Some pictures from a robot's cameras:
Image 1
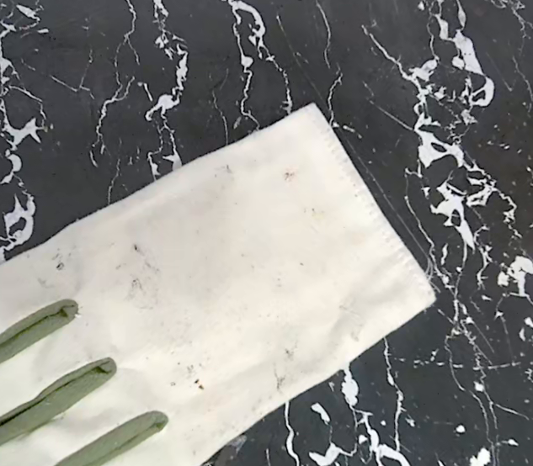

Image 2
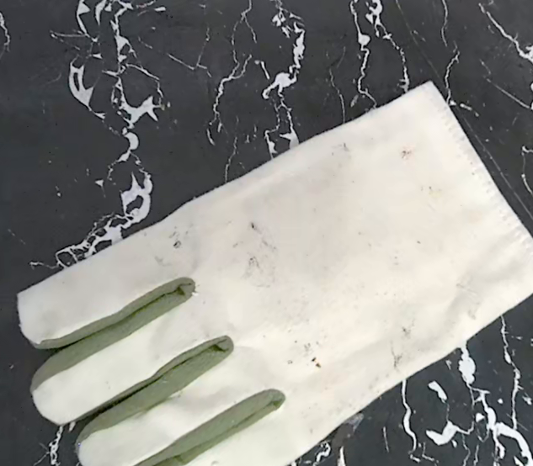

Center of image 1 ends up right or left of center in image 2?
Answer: right
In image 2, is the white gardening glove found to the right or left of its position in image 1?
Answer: right
